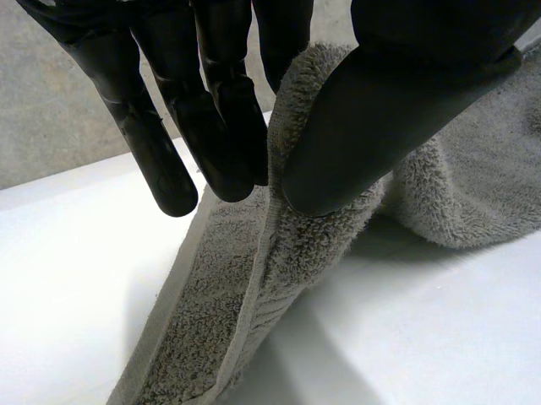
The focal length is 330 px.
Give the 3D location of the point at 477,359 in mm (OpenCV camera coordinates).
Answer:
(102, 77, 163)

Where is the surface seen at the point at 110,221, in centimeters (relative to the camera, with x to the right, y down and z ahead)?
(-16.8, 1.7, 34.4)

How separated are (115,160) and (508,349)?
0.60 m

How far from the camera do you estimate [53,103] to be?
1.845 ft

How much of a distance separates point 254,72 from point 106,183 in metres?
0.37

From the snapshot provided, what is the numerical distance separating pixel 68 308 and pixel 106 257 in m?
0.06

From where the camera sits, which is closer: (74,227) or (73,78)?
(74,227)

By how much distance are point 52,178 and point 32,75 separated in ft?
0.56

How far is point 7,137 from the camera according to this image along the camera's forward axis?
1.822ft

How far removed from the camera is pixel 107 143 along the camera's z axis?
2.017 feet

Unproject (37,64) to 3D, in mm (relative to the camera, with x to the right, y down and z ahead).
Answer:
(-380, -230, 535)

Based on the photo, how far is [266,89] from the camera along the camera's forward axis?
691 millimetres

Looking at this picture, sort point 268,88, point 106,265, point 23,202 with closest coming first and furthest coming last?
point 106,265 < point 23,202 < point 268,88

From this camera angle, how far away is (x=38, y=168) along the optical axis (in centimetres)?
58.8

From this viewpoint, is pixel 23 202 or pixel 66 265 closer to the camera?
pixel 66 265

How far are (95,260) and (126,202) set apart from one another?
4.57 inches

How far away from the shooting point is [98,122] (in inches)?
23.50

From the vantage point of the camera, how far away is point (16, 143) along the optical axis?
56.3 centimetres

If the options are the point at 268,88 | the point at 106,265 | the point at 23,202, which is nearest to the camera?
the point at 106,265

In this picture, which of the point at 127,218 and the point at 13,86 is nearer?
the point at 127,218

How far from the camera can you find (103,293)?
0.24m

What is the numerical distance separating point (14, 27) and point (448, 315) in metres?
0.68

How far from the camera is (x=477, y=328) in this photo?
17.8cm
